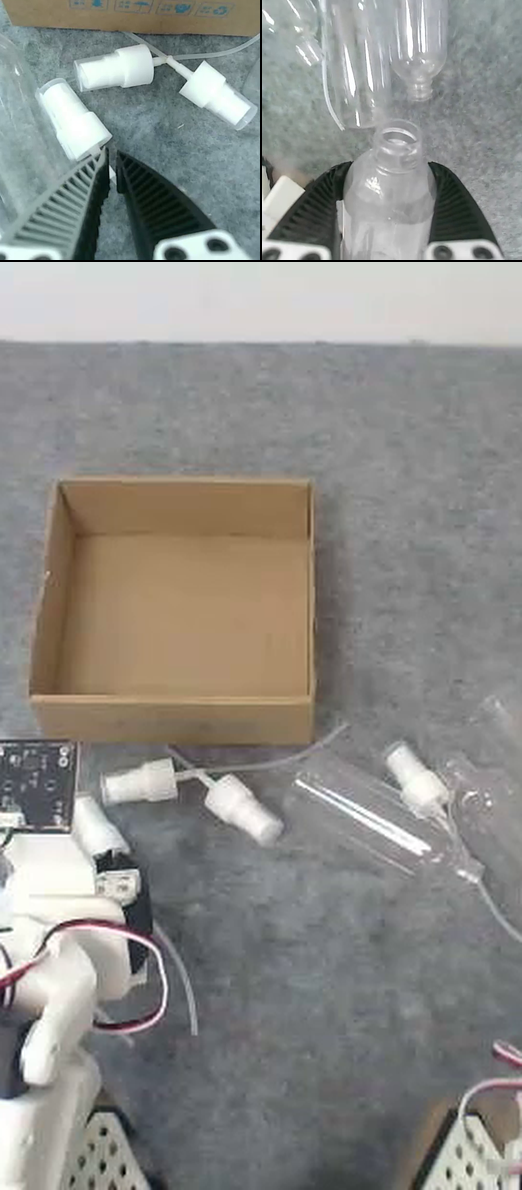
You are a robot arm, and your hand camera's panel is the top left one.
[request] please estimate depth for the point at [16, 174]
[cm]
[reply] 13.8 cm.
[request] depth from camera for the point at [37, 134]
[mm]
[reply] 142 mm.
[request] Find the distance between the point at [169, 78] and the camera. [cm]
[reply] 15.3 cm.
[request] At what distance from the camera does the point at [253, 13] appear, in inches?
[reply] 5.7 in.
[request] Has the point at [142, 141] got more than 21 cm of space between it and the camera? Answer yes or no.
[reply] No.
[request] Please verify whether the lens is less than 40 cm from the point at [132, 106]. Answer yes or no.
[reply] Yes.
